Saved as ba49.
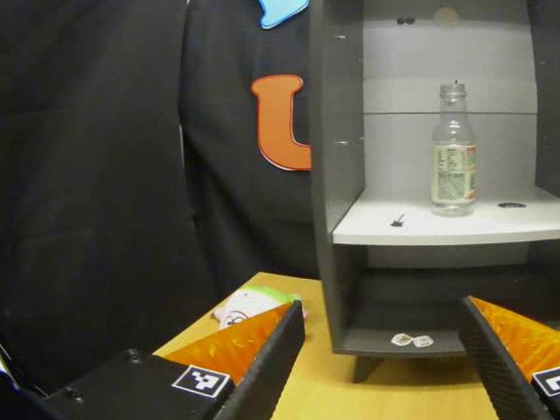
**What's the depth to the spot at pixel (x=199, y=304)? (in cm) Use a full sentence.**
From the viewpoint of this photo, the spot at pixel (x=199, y=304) is 105.9 centimetres away.

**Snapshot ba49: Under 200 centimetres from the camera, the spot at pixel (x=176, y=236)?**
yes

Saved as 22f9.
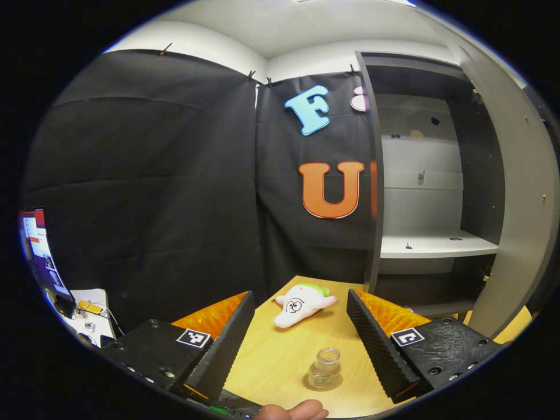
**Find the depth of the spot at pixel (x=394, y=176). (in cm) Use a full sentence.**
The spot at pixel (x=394, y=176) lies at roughly 54.9 centimetres from the camera.

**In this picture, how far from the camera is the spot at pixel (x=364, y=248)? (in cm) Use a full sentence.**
Along the camera's viewing axis, the spot at pixel (x=364, y=248) is 75.3 centimetres out.

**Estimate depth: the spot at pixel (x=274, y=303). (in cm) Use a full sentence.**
The spot at pixel (x=274, y=303) sits 64.0 centimetres from the camera.

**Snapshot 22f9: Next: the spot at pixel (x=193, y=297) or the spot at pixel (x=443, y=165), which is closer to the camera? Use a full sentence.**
Between the spot at pixel (x=193, y=297) and the spot at pixel (x=443, y=165), the lens is nearest to the spot at pixel (x=443, y=165).

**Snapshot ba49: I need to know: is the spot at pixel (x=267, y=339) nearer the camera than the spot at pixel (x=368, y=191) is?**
yes

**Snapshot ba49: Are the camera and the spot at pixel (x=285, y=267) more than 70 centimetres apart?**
yes

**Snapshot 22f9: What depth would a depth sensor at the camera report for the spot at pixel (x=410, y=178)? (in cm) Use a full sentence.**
As far as I can tell, the spot at pixel (x=410, y=178) is 52.5 centimetres from the camera.

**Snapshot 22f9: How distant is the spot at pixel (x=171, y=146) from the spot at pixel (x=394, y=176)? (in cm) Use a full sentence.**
The estimated distance from the spot at pixel (x=171, y=146) to the spot at pixel (x=394, y=176) is 91.7 centimetres.

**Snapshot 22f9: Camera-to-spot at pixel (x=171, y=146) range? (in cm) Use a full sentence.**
The spot at pixel (x=171, y=146) appears at a camera distance of 68.2 centimetres.

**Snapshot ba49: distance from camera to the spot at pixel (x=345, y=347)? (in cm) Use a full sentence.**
The camera is separated from the spot at pixel (x=345, y=347) by 41.5 centimetres.

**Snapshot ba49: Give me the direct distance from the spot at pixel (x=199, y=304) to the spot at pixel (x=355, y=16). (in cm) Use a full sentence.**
As the crow flies, the spot at pixel (x=199, y=304) to the spot at pixel (x=355, y=16) is 105.3 centimetres.

